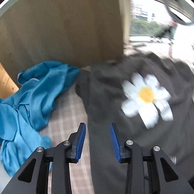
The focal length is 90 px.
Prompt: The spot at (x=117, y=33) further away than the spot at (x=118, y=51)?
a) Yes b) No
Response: b) No

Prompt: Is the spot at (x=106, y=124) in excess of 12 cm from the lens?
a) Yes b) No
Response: a) Yes

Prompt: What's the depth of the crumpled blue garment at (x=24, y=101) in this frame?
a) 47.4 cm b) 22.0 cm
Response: b) 22.0 cm

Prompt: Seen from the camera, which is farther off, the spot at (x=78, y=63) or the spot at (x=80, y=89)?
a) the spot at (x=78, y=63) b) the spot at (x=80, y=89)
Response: a) the spot at (x=78, y=63)

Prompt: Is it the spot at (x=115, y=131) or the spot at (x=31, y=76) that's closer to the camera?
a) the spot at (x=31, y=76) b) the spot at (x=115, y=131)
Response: b) the spot at (x=115, y=131)

